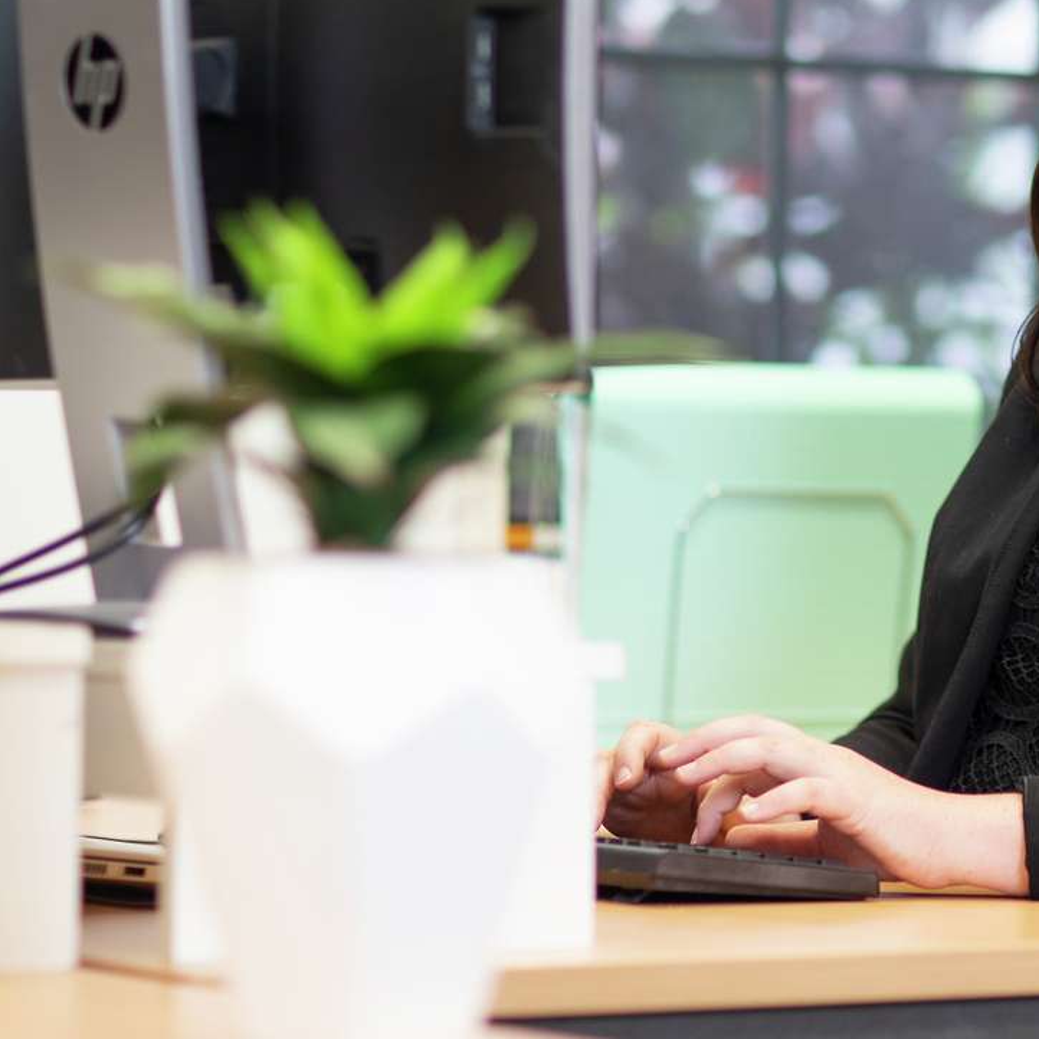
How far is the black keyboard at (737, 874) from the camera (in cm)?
248.1
